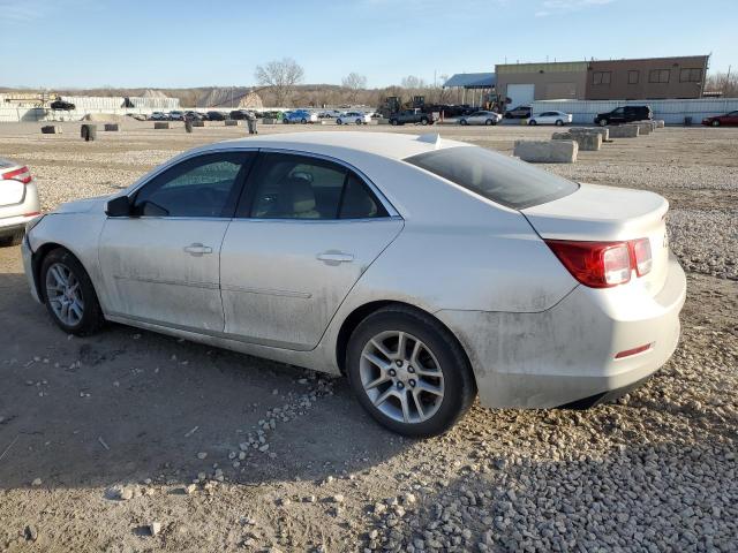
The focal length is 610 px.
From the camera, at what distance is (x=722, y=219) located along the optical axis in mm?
9664

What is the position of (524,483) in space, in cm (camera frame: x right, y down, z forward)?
(77, 102, 303)

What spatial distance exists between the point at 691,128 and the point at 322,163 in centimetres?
5167

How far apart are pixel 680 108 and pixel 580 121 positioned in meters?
8.72

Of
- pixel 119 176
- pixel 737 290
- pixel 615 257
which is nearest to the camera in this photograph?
pixel 615 257

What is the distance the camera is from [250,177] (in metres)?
3.97

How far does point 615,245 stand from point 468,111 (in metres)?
69.9

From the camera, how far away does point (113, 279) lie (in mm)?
4535

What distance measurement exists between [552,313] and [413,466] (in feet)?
3.52

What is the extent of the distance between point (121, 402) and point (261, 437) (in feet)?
3.52

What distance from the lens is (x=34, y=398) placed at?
400cm

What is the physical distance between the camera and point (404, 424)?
134 inches

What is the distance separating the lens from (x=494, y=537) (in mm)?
2662

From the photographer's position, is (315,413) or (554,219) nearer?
(554,219)

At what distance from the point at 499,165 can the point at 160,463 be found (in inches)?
105

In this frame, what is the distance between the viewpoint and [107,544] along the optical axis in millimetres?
2701

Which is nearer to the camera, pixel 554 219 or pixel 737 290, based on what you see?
pixel 554 219

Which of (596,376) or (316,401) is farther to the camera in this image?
(316,401)

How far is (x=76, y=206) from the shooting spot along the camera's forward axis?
5.00m

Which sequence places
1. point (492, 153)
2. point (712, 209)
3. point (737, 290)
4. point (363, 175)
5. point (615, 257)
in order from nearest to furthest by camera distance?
point (615, 257)
point (363, 175)
point (492, 153)
point (737, 290)
point (712, 209)

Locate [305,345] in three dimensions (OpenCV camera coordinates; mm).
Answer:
(-384, 411, 3684)

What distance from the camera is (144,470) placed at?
10.6ft

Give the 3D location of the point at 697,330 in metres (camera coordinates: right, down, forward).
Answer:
(2.61, 0.43, 4.88)
